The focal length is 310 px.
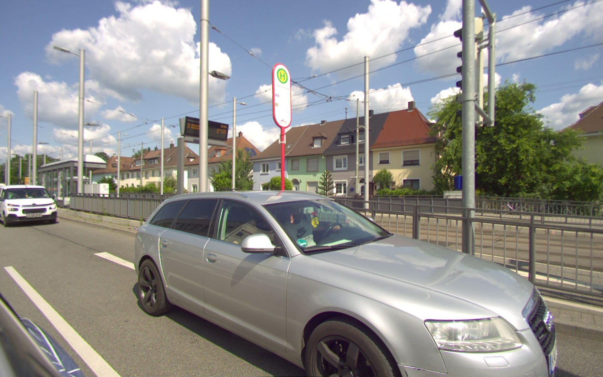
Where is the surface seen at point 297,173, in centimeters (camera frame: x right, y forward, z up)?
(11, 4100, 171)

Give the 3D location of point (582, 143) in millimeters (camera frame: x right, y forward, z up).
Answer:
(20285, 22246, 3043)

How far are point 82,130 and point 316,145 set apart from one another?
90.2 ft

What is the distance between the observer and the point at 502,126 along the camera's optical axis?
22.9 m

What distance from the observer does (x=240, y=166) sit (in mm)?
42752

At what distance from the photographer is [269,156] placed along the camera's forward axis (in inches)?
1742

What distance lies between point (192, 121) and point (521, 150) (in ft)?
72.2

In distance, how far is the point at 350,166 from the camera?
36.1 meters

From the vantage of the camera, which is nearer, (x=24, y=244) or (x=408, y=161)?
(x=24, y=244)

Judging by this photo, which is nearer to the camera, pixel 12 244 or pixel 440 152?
pixel 12 244

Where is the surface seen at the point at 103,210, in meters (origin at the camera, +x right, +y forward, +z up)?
(-8.63, 13.95, -1.01)

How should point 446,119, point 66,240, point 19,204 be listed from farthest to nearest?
point 446,119 → point 19,204 → point 66,240

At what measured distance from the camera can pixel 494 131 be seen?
23.3m

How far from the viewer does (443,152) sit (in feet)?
88.0

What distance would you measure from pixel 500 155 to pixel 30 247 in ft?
87.2

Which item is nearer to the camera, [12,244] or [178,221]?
[178,221]

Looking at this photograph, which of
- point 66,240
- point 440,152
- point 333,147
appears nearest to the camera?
point 66,240

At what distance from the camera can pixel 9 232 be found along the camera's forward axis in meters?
11.9

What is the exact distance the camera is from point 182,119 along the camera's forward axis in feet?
32.8

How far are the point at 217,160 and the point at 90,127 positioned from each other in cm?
3520

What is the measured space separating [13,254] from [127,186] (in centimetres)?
7427

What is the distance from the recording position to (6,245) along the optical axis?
904 cm

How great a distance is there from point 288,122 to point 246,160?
4047 cm
